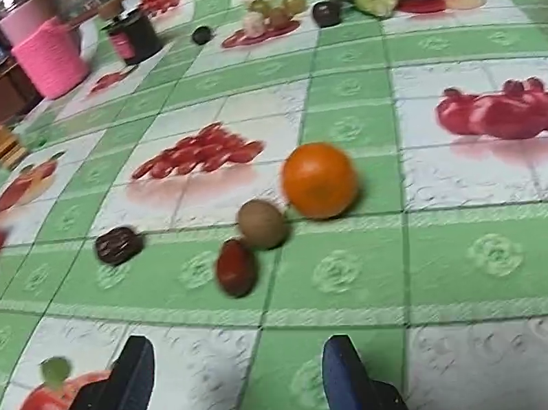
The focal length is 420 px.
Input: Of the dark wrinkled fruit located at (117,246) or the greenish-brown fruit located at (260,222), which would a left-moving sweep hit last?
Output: the dark wrinkled fruit
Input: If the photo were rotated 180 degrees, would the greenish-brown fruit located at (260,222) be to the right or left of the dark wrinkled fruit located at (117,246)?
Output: left
